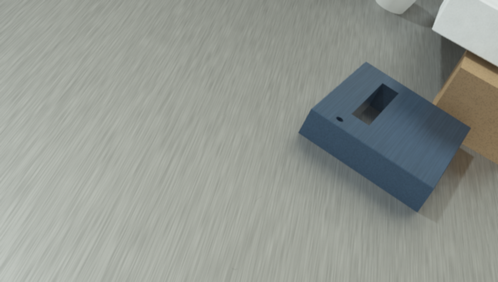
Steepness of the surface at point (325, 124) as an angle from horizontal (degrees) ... 90 degrees
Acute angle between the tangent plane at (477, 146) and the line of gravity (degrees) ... 0 degrees
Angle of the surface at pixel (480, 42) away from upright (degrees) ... 14 degrees
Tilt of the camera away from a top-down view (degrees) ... 56 degrees
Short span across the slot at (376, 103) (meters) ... 0.013 m
